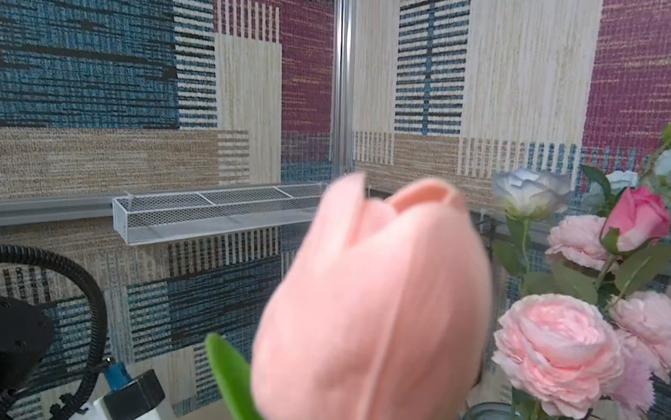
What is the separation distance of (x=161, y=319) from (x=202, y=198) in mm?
232

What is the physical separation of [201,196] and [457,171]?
47.0 cm

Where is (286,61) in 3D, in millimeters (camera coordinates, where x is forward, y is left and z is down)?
(859, 98, -276)

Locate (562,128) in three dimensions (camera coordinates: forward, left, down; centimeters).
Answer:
(60.3, -33.1, -10.9)

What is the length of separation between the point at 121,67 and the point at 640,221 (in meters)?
0.719

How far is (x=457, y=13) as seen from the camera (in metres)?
0.714

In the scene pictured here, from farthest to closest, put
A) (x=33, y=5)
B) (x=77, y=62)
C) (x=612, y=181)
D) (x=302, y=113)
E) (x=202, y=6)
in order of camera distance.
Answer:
1. (x=302, y=113)
2. (x=202, y=6)
3. (x=77, y=62)
4. (x=33, y=5)
5. (x=612, y=181)

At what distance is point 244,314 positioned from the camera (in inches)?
34.90

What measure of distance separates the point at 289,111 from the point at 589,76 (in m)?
0.544

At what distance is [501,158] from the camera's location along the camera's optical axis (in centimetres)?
68.1

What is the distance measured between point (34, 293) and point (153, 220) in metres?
0.204

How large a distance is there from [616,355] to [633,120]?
406mm

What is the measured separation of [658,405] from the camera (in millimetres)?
543

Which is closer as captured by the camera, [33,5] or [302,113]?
[33,5]

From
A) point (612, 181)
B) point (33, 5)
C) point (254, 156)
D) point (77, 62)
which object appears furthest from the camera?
point (254, 156)

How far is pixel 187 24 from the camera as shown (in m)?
0.726

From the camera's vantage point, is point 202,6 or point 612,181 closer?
point 612,181

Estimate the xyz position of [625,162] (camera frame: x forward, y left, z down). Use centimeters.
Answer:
(54.5, -38.7, -5.7)

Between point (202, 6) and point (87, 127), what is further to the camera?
point (202, 6)

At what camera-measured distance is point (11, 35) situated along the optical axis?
0.583m

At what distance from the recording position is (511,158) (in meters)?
0.667

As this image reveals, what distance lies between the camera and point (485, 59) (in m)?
0.683

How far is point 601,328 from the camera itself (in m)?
0.252
